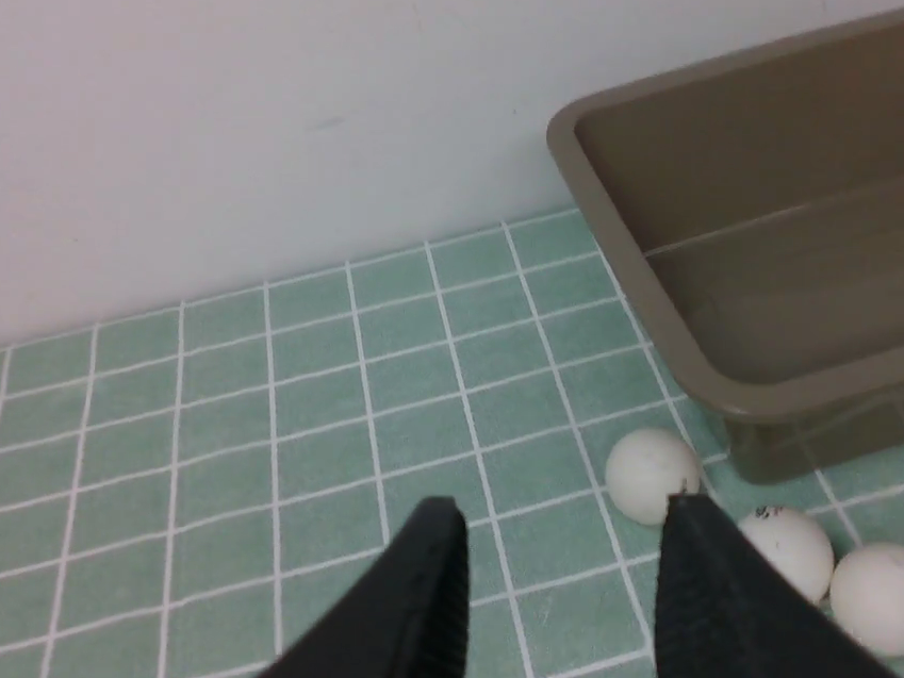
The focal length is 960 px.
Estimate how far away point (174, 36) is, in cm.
46.6
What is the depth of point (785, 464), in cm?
40.9
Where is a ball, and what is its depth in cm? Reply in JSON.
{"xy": [653, 461], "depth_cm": 39.4}
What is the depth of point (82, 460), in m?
0.471
